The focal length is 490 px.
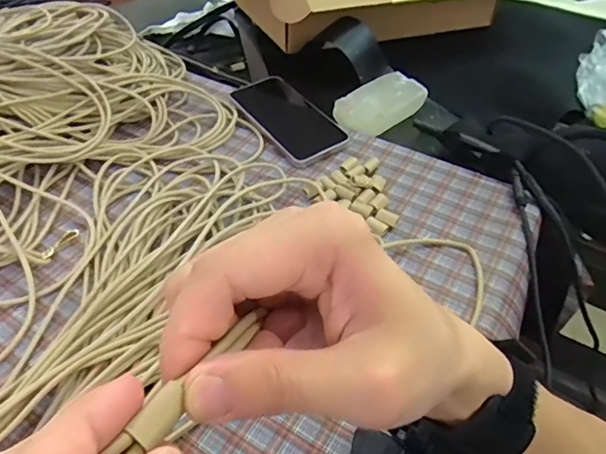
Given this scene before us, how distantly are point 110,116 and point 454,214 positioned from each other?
365 mm

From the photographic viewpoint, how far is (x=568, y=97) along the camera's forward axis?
647 mm

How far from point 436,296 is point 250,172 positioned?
228 millimetres

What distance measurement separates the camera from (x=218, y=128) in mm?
548

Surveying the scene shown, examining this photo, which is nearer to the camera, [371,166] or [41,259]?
[41,259]

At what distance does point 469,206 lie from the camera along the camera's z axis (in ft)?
1.530

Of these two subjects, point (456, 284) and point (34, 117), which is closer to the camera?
point (456, 284)

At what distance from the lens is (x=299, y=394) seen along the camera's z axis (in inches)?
6.23

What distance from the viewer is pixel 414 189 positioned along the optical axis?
48.4 centimetres

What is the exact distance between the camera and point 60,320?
1.261ft

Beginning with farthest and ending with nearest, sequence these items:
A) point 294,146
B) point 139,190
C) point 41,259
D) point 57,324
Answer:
point 294,146 → point 139,190 → point 41,259 → point 57,324

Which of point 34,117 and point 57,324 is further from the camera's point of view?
point 34,117

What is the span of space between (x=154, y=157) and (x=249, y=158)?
9.9cm

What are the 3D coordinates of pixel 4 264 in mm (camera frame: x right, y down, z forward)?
(-257, 32, 422)

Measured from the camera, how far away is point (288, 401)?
15.9 cm

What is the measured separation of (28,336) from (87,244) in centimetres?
9.3

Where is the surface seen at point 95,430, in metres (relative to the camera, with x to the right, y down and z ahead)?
(-0.055, 0.054, 0.130)

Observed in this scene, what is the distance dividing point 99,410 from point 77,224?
364 mm

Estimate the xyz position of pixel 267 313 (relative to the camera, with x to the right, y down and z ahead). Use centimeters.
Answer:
(-1.5, 3.6, 20.3)

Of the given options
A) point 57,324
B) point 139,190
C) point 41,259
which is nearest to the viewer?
point 57,324

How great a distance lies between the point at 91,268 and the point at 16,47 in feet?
0.905

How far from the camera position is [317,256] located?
171 mm

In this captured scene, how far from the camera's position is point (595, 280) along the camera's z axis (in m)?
0.496
